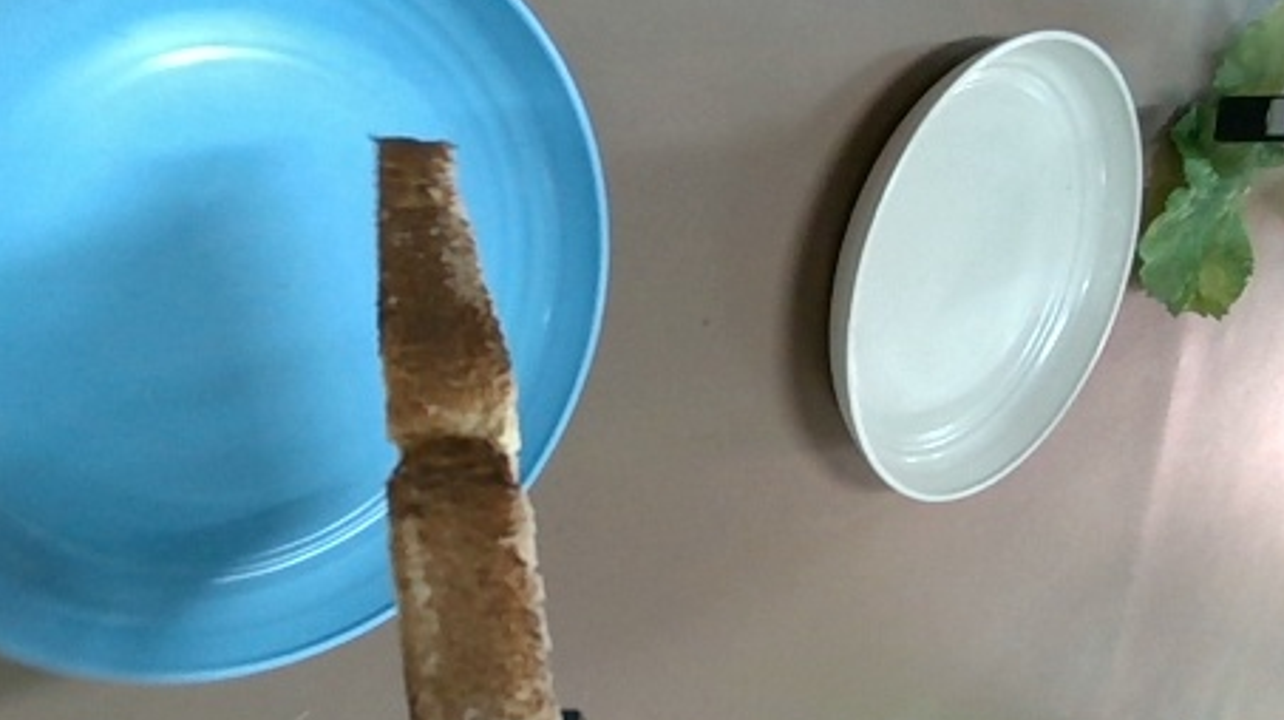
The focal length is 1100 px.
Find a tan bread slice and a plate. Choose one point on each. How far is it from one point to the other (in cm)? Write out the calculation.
Tan bread slice: at (463, 525), depth ~ 12.9 cm
Plate: at (72, 250), depth ~ 24.9 cm
Offset in the image plane ~ 11.1 cm
Depth offset = 24.9 - 12.9 = 12.0 cm
Straight-line distance = sqrt(offset in the image plane**2 + depth offset**2) = sqrt(11.1**2 + 12.0**2) = 16.3 cm
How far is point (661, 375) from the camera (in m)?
0.389
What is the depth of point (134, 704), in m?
0.302
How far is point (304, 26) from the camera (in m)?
0.268
